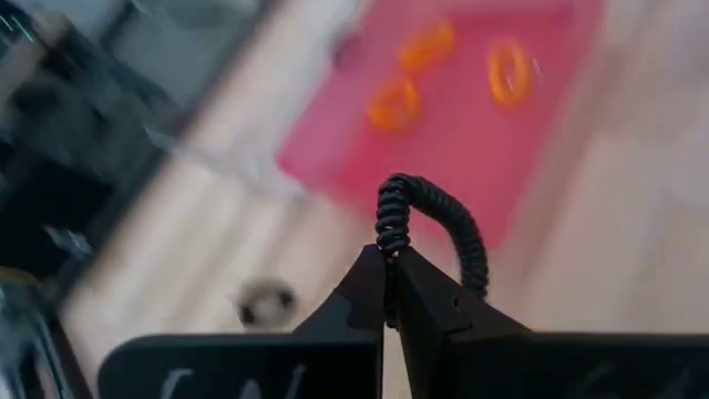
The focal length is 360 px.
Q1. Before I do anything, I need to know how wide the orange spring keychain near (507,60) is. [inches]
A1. 1.4 inches.

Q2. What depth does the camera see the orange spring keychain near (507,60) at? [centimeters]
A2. 30.7 centimeters.

